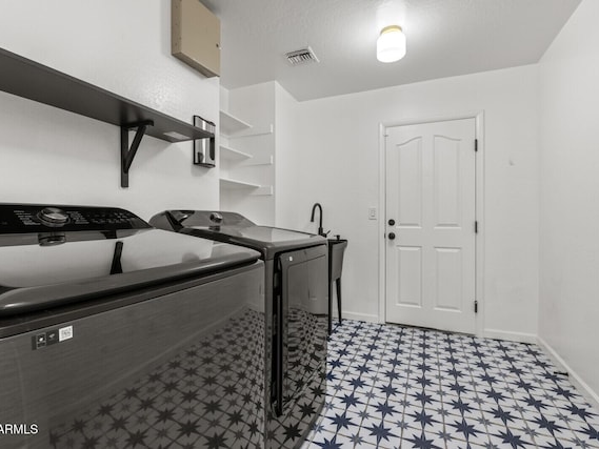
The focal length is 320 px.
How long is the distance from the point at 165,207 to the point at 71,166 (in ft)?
1.59

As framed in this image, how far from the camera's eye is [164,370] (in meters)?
0.71

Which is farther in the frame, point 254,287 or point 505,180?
point 505,180

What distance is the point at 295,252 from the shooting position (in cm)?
140

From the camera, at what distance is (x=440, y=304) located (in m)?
3.06

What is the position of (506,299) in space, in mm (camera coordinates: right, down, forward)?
(1855, 668, 2858)

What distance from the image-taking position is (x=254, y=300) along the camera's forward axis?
106cm

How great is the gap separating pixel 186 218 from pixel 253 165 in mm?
1622

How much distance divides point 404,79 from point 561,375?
270 centimetres

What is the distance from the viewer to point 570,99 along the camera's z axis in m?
2.16

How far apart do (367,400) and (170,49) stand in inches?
89.0

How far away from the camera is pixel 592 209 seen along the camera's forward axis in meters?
1.87

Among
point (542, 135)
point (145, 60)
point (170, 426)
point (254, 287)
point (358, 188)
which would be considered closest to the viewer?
point (170, 426)

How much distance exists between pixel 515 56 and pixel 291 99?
6.63 feet

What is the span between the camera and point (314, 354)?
1.62m

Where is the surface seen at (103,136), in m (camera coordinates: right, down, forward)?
(-0.85, -0.39, 1.40)

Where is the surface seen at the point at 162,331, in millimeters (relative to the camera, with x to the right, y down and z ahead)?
(-304, 239, 712)

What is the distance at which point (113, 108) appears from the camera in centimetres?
126

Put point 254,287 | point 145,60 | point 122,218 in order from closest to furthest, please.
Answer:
point 254,287 → point 122,218 → point 145,60

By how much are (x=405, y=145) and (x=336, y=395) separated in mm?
2367

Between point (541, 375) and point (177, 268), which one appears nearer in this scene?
point (177, 268)

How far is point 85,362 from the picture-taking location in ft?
1.83

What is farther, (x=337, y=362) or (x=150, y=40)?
(x=337, y=362)
